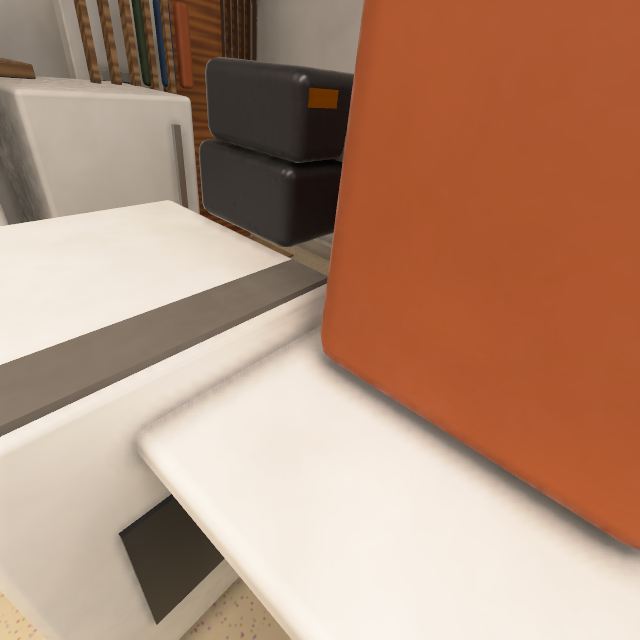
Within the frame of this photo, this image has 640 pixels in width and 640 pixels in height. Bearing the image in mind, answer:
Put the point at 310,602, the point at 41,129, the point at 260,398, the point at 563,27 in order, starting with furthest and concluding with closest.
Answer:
1. the point at 41,129
2. the point at 260,398
3. the point at 310,602
4. the point at 563,27

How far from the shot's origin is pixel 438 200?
15.33 inches

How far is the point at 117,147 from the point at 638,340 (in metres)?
1.651

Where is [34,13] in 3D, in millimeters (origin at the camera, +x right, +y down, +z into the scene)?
(-1392, -1495, 1769)

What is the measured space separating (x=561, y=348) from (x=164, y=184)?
1.658m

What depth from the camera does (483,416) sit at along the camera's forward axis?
45.2 cm

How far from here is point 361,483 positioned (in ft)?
1.500

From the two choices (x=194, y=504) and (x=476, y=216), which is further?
(x=194, y=504)

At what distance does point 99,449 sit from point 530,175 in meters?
0.561

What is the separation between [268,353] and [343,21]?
239.1cm

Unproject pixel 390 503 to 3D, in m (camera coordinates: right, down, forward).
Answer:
(0.085, 0.222, 0.439)

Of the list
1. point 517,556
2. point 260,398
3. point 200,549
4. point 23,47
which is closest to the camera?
point 517,556

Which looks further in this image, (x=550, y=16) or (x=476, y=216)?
(x=476, y=216)

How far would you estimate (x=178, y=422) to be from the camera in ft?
1.656

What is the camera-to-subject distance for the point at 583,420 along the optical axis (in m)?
0.375

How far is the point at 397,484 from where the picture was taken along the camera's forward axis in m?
0.461

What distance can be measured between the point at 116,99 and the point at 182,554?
1480 mm

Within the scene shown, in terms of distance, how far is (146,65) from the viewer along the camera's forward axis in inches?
67.84

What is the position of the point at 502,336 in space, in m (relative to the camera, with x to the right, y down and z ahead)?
(0.201, 0.018, 0.398)

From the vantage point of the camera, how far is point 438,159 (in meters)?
0.374

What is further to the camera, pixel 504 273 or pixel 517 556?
pixel 517 556

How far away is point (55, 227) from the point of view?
781mm

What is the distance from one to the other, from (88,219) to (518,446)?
951 millimetres
